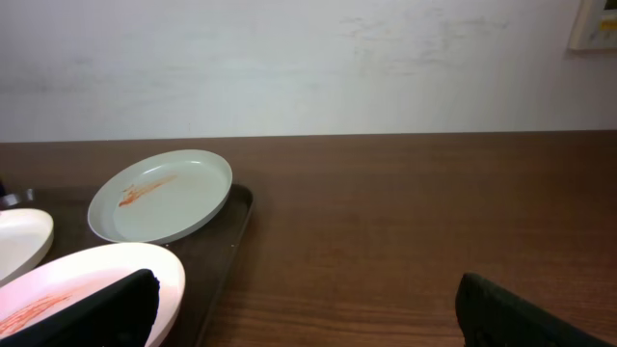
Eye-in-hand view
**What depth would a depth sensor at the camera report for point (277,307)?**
28.8 centimetres

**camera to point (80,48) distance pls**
61.1 centimetres

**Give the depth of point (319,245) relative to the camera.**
35.5 centimetres

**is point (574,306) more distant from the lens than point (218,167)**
no

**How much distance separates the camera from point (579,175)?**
43.4 centimetres

